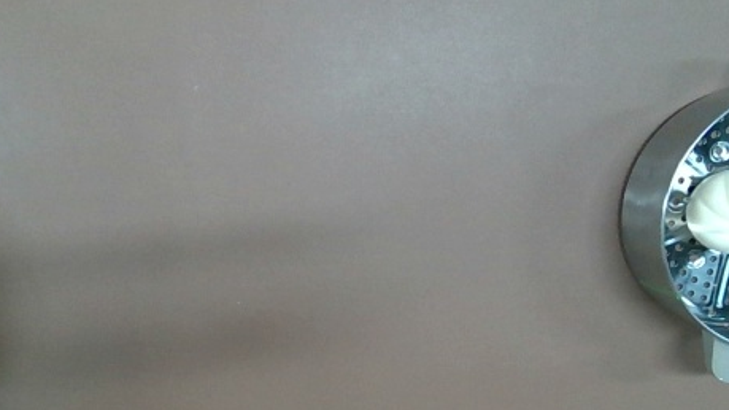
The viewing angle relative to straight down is 7 degrees.
